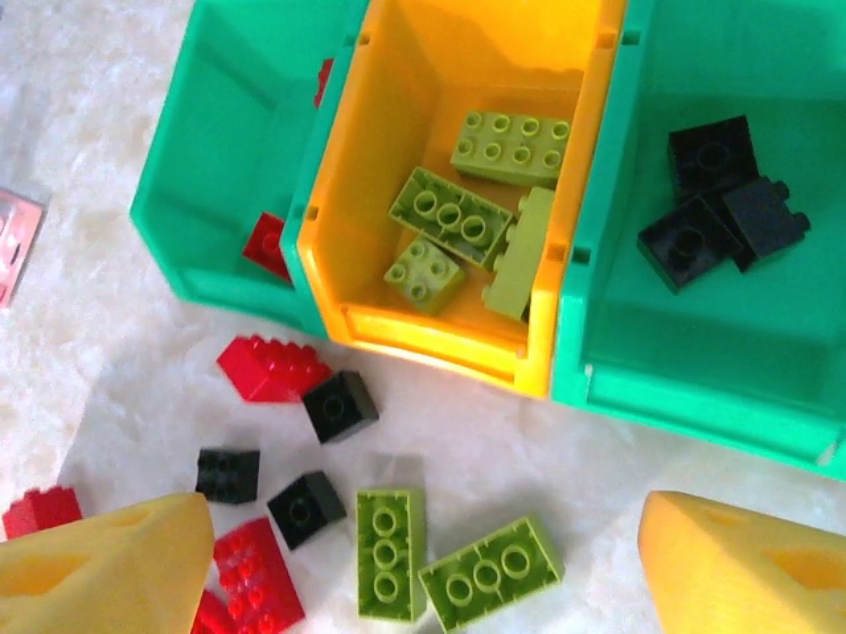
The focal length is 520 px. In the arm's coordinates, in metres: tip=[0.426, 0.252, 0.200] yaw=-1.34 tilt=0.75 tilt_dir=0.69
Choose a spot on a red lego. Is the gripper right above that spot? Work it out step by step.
Red lego: pixel (257, 581)
Where the gripper would land: (565, 459)
Gap right in the image ≈ -0.172 m
Gap up in the image ≈ -0.068 m
Image right, in the arm's axes = (cos(yaw), sin(yaw)) = (cos(-1.34), sin(-1.34)) = (0.229, -0.973)
Image up, in the arm's axes = (-sin(yaw), cos(yaw)) = (0.973, 0.229)
Move = gap right × image right + gap up × image up = -0.172 × (0.229, -0.973) + (-0.068) × (0.973, 0.229) = (-0.106, 0.152) m
Target = tip + move = (0.426, 0.252) + (-0.106, 0.152) = (0.320, 0.404) m
Distance to move = √((-0.106)² + 0.152²) = 0.185 m
Lined up (within 0.02 m)? 0.185 ≥ 0.02, so no
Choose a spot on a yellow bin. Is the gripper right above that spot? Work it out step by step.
Yellow bin: pixel (432, 60)
Where the gripper would land: (565, 459)
Gap right in the image ≈ -0.054 m
Gap up in the image ≈ 0.218 m
Image right, in the arm's axes = (cos(yaw), sin(yaw)) = (cos(-1.34), sin(-1.34)) = (0.229, -0.973)
Image up, in the arm's axes = (-sin(yaw), cos(yaw)) = (0.973, 0.229)
Move = gap right × image right + gap up × image up = -0.054 × (0.229, -0.973) + 0.218 × (0.973, 0.229) = (0.200, 0.102) m
Target = tip + move = (0.426, 0.252) + (0.200, 0.102) = (0.626, 0.354) m
Distance to move = √(0.200² + 0.102²) = 0.225 m
Lined up (within 0.02 m)? 0.225 ≥ 0.02, so no
